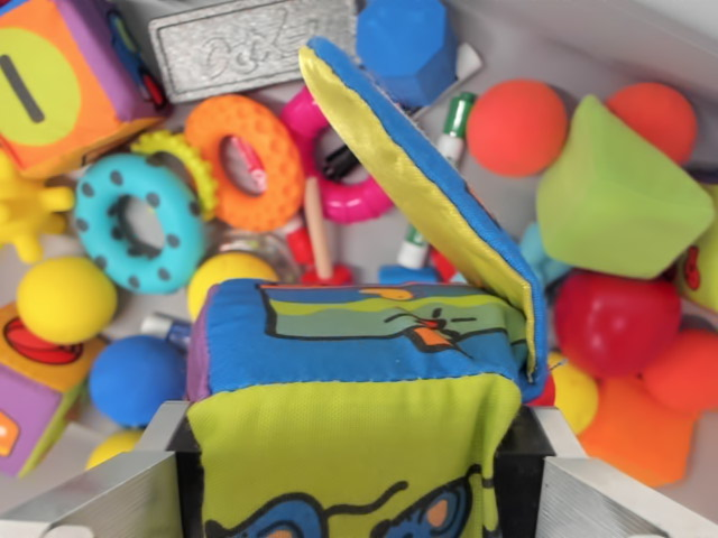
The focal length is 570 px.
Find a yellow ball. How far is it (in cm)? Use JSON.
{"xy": [65, 296], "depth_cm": 38.0}
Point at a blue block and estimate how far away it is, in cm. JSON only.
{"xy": [407, 42], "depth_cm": 32.5}
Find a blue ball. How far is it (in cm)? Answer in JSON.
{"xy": [138, 372], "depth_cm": 38.2}
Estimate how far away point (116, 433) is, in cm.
46.6
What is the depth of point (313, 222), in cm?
38.3
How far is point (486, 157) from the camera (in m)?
0.35
